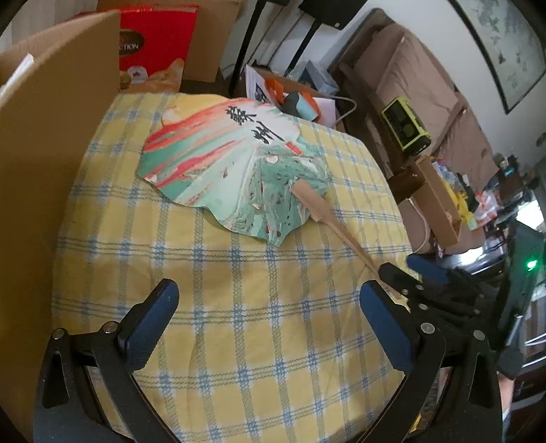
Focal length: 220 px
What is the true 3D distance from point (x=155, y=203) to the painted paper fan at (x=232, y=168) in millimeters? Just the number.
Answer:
73
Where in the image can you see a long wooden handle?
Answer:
(x=341, y=232)
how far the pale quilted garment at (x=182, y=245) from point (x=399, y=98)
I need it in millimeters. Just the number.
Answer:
no pale quilted garment in view
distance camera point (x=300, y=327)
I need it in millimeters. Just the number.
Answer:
160
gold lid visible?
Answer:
no
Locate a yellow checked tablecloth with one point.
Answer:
(x=235, y=344)
